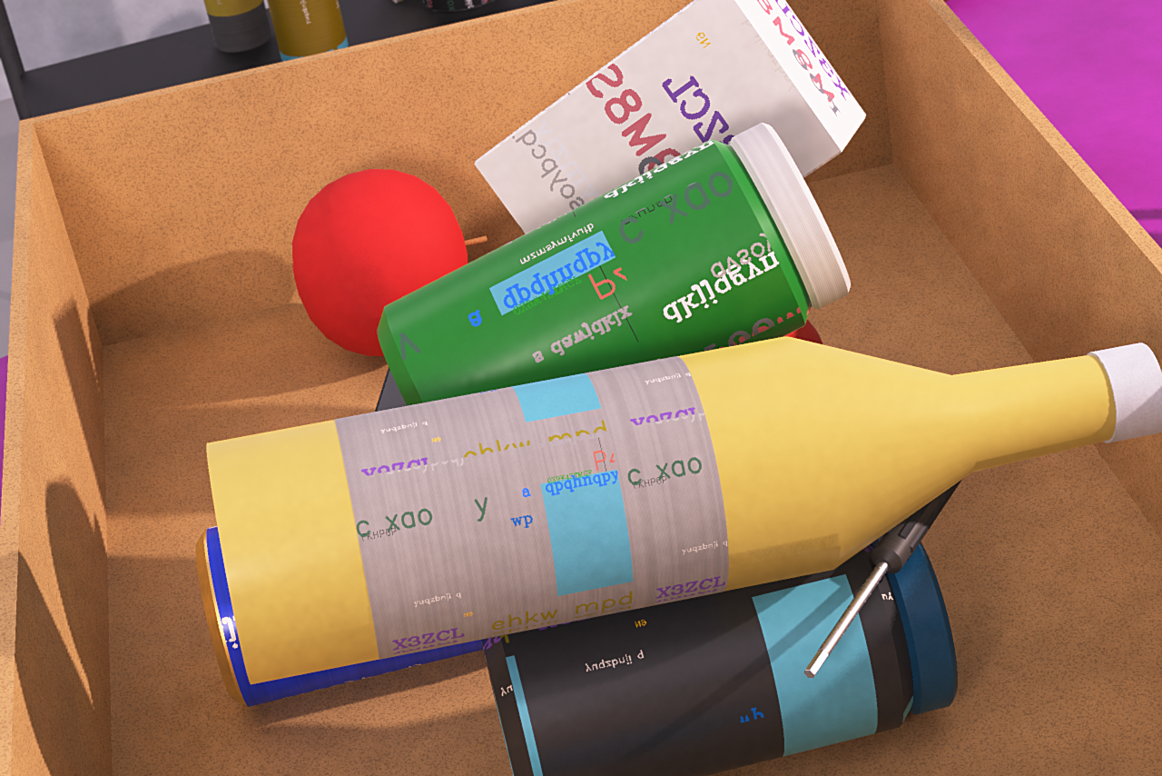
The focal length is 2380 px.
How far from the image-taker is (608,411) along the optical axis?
723 mm

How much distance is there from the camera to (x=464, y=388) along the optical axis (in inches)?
30.99

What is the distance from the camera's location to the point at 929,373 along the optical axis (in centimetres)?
75.6

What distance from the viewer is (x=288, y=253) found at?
111.1 cm

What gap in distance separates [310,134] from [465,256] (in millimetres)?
100

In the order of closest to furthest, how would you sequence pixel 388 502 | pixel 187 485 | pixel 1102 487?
1. pixel 388 502
2. pixel 1102 487
3. pixel 187 485

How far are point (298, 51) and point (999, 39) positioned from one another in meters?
1.235

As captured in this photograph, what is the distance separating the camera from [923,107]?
106.2cm

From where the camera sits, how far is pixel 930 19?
101.4 centimetres

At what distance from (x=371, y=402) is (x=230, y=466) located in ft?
1.054

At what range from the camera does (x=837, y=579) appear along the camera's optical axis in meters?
0.767

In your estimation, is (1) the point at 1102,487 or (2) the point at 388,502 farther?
(1) the point at 1102,487

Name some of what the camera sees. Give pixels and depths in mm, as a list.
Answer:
- bottle (619,489): 714 mm

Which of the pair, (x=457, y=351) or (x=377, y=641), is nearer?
(x=377, y=641)

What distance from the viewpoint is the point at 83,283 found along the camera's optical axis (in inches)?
43.28

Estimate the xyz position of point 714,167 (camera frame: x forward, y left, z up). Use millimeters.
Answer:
(793, -45, 73)

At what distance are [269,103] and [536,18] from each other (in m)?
0.127

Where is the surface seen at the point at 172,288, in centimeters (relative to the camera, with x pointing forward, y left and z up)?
(110.9, 19.1, 4.6)
